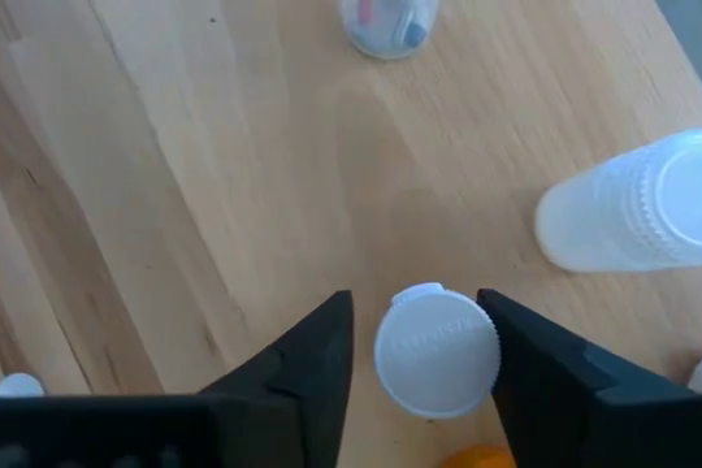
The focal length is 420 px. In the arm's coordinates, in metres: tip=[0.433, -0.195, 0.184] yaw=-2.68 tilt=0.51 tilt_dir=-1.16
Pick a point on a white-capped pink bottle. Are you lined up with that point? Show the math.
White-capped pink bottle: at (437, 351)
Spot straight below the gripper: (422, 305)
Error right in the picture ≈ 0.000 m
Error up in the picture ≈ -0.009 m
Picture right, in the arm's axes = (cos(yaw), sin(yaw)) = (cos(-2.68), sin(-2.68)) = (-0.895, -0.445)
Picture up, in the arm's axes = (-sin(yaw), cos(yaw)) = (0.445, -0.895)
Move = error right × picture right + error up × picture up = 0.000 × (-0.895, -0.445) + (-0.009) × (0.445, -0.895) = (-0.004, 0.008) m
Goal = tip + move = (0.433, -0.195) + (-0.004, 0.008) = (0.429, -0.187) m
Length of the move = √((-0.004)² + 0.008²) = 0.009 m
Lined up (within 0.02 m)? 0.009 < 0.02, so yes
